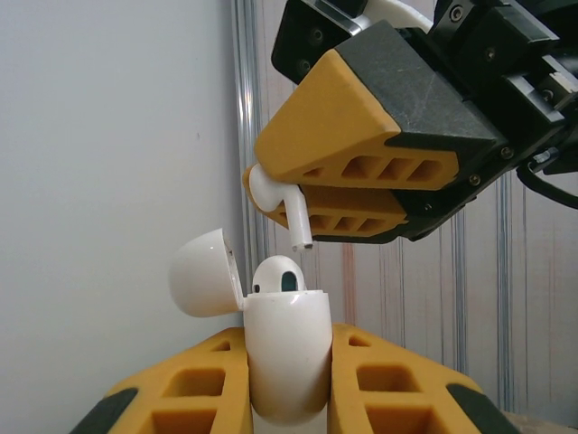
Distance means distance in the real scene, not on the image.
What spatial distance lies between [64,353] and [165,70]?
0.58 meters

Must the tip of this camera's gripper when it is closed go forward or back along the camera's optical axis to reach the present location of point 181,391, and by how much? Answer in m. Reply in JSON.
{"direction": "back", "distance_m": 0.022}

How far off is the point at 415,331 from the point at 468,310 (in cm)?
11.2

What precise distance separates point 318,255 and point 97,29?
62.9 centimetres

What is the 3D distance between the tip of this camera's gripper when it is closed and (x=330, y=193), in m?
0.06

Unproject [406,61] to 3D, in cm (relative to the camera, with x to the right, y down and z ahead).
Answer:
(3.9, -4.9, 11.2)

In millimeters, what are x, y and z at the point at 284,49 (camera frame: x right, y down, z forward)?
(0, -88, 186)

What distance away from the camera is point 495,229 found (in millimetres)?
628

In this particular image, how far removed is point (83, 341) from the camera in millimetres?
615

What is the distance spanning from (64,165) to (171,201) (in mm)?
226

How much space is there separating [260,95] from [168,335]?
60.6 cm

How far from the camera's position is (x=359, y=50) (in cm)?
10.8

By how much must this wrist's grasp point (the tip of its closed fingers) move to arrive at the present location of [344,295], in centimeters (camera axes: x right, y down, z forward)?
(13.3, 14.7, 70.3)

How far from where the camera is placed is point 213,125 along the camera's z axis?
2.862 feet

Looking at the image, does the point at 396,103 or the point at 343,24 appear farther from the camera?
the point at 343,24

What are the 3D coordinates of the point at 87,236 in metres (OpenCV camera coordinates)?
(-0.350, 0.038, 0.617)

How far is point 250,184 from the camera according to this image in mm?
117

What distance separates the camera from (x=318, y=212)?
0.13 m

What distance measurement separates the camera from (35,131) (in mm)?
548

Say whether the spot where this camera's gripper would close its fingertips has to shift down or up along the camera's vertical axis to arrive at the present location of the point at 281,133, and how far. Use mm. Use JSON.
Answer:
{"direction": "up", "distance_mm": 59}

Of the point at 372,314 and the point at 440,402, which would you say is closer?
the point at 440,402

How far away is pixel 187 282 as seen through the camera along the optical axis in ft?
0.30

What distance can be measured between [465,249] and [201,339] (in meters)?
0.62

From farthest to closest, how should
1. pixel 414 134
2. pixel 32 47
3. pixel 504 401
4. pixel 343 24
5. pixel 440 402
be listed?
pixel 504 401 > pixel 32 47 > pixel 343 24 > pixel 414 134 > pixel 440 402

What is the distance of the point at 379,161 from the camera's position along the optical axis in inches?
4.11

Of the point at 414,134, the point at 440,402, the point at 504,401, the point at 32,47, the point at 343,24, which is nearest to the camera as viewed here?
the point at 440,402

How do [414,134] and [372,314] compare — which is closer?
[414,134]
